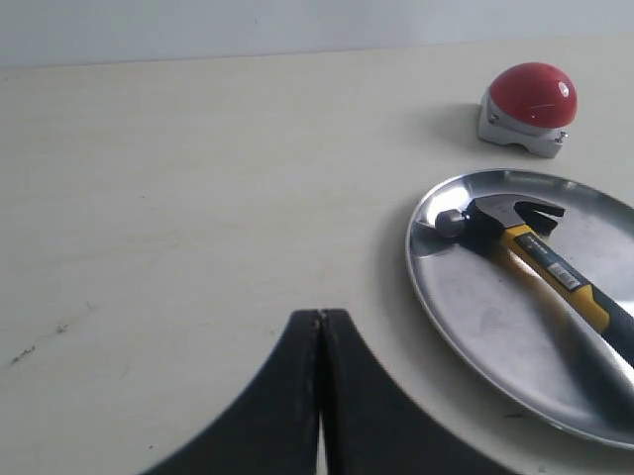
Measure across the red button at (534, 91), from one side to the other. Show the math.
Real span ≈ 6.6 cm
Opposite edges: (525, 123), (544, 64)
Span in pixels = √((544 − 525)² + (123 − 64)²) = 62 px
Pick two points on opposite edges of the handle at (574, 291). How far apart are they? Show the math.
Real span ≈ 2.0 cm
Opposite edges: (566, 301), (587, 279)
Span in pixels = √((587 − 566)² + (301 − 279)²) = 30 px
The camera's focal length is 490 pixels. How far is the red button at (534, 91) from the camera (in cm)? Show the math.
Depth = focal length × real span / span in pixels = 490 × 6.6 / 62 = 52.2 cm
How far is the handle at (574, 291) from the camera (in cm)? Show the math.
Depth = focal length × real span / span in pixels = 490 × 2.0 / 30 = 32.7 cm
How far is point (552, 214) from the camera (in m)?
0.436
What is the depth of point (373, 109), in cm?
55.5
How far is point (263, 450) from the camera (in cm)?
6.3
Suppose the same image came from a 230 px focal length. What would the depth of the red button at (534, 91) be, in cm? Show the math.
Depth = focal length × real span / span in pixels = 230 × 6.6 / 62 = 24.5 cm
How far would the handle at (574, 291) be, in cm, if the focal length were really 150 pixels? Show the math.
Depth = focal length × real span / span in pixels = 150 × 2.0 / 30 = 10.0 cm
